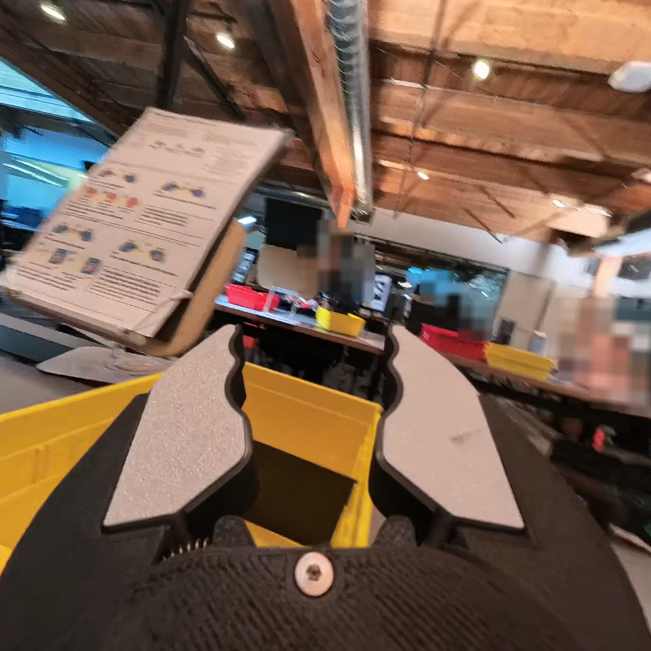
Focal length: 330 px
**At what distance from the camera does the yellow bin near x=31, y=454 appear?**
approximately 188 mm

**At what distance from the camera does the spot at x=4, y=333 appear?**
approximately 563 mm

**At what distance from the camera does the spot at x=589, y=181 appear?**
approximately 4912 mm

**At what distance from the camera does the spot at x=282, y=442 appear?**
approximately 402 mm

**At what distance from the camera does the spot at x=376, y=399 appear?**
approximately 2656 mm

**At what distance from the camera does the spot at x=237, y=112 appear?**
approximately 4851 mm

